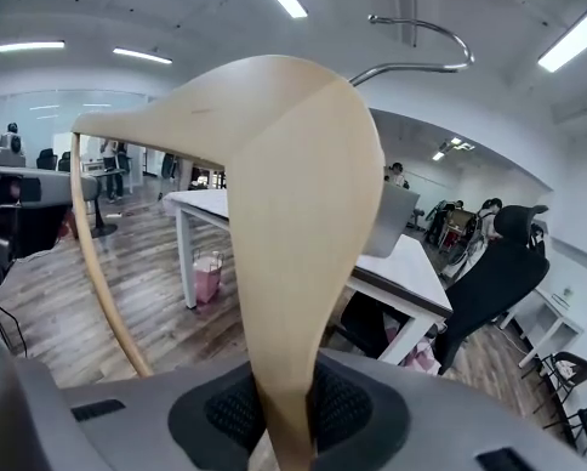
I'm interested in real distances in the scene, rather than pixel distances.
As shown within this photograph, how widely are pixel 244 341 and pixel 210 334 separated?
0.776 ft

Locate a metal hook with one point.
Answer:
[440, 68]

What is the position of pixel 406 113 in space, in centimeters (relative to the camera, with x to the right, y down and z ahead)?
(183.2, -202.8, 248.6)

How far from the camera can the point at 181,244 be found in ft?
3.249

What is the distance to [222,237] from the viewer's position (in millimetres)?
2457

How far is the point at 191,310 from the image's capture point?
1.190 m

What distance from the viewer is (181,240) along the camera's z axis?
38.73 inches

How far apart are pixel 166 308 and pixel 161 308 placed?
0.123ft

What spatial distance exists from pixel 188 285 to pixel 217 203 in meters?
0.656

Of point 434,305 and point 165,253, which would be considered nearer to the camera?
point 434,305

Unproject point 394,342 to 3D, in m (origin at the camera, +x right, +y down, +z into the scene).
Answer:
(0.356, 0.365, 0.526)

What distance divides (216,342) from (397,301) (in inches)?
42.81

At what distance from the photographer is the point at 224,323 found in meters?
1.169

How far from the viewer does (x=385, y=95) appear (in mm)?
2563

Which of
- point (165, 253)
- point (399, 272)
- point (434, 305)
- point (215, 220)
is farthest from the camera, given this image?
point (165, 253)

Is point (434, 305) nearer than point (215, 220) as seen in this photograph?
Yes

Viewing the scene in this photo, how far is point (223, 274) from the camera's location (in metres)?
1.680

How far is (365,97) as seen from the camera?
272.0cm
